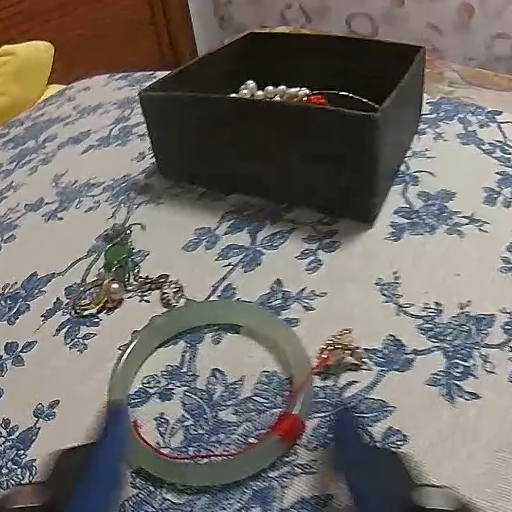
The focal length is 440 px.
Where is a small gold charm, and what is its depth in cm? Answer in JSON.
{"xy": [340, 354], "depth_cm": 15.3}
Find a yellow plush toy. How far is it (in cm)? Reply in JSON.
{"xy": [17, 84], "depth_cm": 56.1}
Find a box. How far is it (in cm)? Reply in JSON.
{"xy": [333, 161], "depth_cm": 18.2}
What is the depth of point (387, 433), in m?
0.130
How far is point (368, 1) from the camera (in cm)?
157.2
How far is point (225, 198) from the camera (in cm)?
22.8
